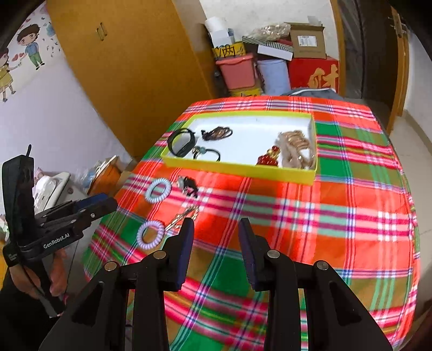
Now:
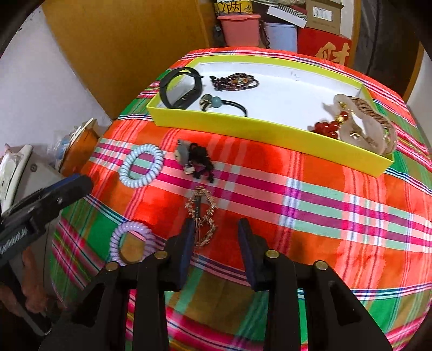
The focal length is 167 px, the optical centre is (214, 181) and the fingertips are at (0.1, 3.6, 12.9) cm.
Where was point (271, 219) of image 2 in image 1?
[225, 216]
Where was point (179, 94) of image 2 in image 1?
[180, 146]
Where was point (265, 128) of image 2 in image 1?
[228, 166]
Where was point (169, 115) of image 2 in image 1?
[174, 161]
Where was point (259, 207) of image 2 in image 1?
[219, 209]
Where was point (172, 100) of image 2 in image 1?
[176, 150]
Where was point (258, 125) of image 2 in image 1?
[223, 165]
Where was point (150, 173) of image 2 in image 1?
[163, 194]
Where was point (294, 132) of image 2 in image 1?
[243, 166]
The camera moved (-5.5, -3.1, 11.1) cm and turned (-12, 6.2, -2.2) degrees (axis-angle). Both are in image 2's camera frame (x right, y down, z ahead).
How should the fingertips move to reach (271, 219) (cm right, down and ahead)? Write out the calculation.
In image 1: (225, 216)
Lens distortion: small
Corrected for the turn = (225, 216) rotated by (12, -6.2, 2.2) degrees = (206, 181)
Shift in x = 206 - 271 = -65 px
Pixels from centre = 206 - 214 = -8 px
Depth = (focal length * move right - pixels from centre * move ahead) / shift = (167 * (-5.5) - (-8) * 11.1) / (-65) = (-918.5 - (-88.8)) / (-65) = -829.7 / (-65) = 12.8 cm
Right of the camera ~ 4.6 cm
Down from the camera ~ 3.1 cm
From the fingertips = (right, down, depth) - fingertips = (4.6, 3.1, 12.8) - (0.1, 3.6, 12.9) = (4.5, -0.5, -0.1) cm
If I closed now, would that point be between the fingertips? maybe
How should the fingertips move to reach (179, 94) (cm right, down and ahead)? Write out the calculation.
In image 1: (180, 146)
Lens distortion: too large to triangulate
Depth by eye ~ 21.3 cm
Right of the camera ~ -5.2 cm
Down from the camera ~ -12.6 cm
From the fingertips = (right, down, depth) - fingertips = (-5.2, -12.6, 21.3) - (0.1, 3.6, 12.9) = (-5.3, -16.2, 8.4) cm
If I closed now, would that point be between the fingertips? no
